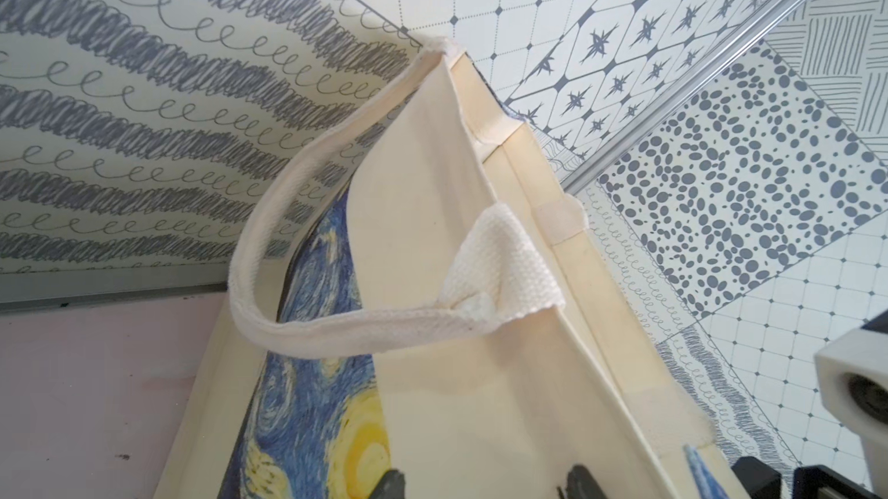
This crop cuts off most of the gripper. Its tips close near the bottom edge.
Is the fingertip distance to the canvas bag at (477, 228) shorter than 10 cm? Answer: yes
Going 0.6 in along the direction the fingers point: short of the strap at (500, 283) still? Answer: yes
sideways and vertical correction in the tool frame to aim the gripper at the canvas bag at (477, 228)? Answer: 0.3 cm left; 4.7 cm up
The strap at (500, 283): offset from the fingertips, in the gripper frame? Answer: 0.4 cm right; 3.5 cm up; 3.5 cm forward
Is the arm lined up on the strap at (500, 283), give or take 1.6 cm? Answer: no
